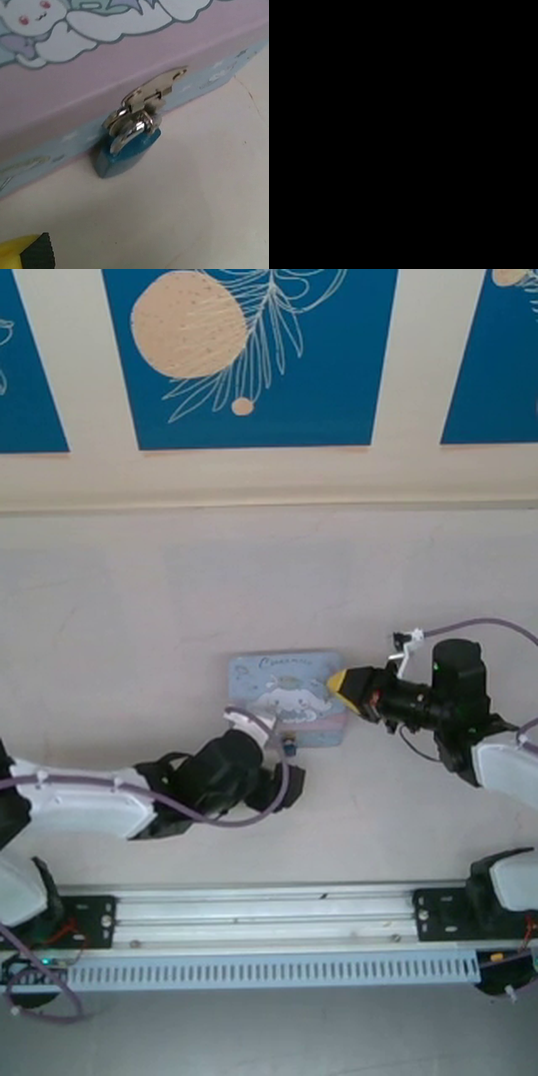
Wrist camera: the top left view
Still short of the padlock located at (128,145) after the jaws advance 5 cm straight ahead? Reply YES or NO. NO
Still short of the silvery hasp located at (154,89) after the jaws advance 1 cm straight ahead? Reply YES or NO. YES
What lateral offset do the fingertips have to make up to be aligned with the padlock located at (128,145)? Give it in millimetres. 13 mm left, more or less.
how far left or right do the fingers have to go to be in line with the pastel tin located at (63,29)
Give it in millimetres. Something like 24 mm left.
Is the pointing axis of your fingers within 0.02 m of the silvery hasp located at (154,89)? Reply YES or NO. NO
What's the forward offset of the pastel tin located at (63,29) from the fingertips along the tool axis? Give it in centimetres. Roughly 0.6 cm ahead of the tips.
